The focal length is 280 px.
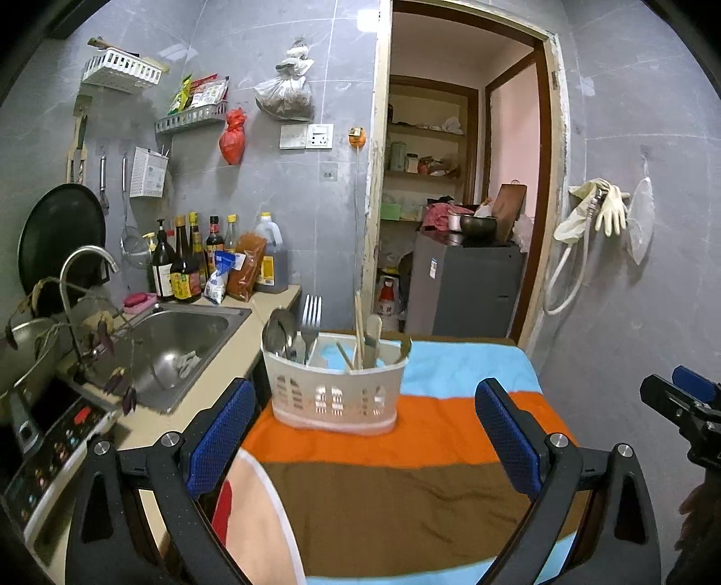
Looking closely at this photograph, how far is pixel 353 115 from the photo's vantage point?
0.741 m

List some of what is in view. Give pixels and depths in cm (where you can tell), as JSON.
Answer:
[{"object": "induction cooker", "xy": [50, 450]}, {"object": "fork", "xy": [311, 322], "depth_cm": 38.1}, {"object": "metal spoon", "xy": [278, 331], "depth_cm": 35.5}, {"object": "white slotted utensil caddy", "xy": [336, 396], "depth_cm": 33.8}, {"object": "striped cloth", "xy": [406, 495], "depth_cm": 27.2}, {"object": "grey wall", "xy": [631, 293]}]

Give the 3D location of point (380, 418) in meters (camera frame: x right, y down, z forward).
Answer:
(0.025, 0.163, 0.368)

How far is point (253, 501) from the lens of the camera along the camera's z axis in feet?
0.808

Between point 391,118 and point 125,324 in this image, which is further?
point 391,118

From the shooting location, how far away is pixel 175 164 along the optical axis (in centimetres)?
76.8

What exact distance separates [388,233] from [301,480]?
2.027 m

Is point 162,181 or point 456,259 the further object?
point 456,259

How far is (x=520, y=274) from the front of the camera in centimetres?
134.2

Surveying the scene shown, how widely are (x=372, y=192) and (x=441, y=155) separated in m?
1.567

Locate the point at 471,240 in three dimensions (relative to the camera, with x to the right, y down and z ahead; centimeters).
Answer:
(61.7, -36.0, 145.4)

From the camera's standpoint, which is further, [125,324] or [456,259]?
[456,259]

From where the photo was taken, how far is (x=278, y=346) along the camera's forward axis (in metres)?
0.355

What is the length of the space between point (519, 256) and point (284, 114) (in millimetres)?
1295

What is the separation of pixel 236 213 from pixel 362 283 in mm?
509

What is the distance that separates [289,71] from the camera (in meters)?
0.606

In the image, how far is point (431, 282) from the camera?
1454mm

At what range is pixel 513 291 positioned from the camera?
1.376 meters
